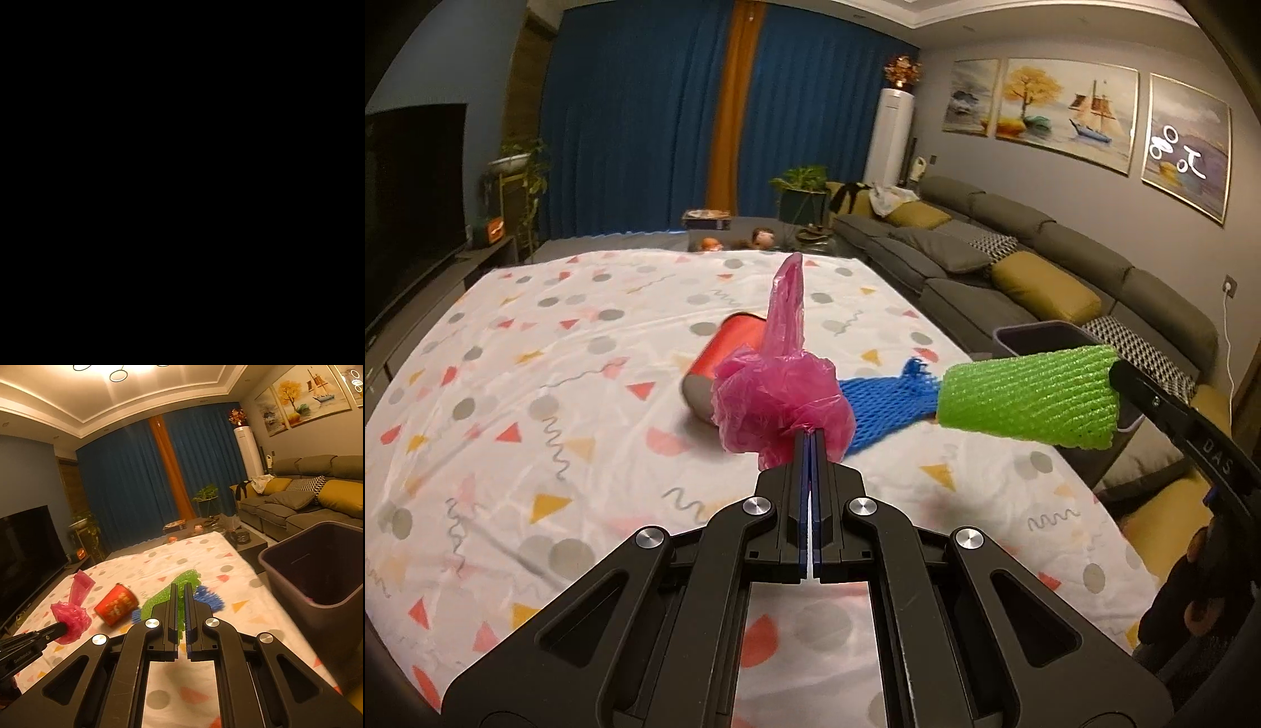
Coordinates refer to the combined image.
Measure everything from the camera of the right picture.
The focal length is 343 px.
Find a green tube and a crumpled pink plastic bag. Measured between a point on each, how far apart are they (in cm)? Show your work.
Green tube: at (1032, 394), depth ≈ 16.2 cm
Crumpled pink plastic bag: at (777, 401), depth ≈ 11.9 cm
Offset across the image ≈ 13.7 cm
Depth offset = 16.2 − 11.9 = 4.3 cm
Distance = √(offset across the image² + depth offset²) = √(13.7² + 4.3²) = 14.4 cm
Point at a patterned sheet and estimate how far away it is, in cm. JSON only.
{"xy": [533, 347], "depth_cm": 28.7}
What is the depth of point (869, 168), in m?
3.020
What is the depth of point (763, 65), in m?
2.254
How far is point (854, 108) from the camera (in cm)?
274.5
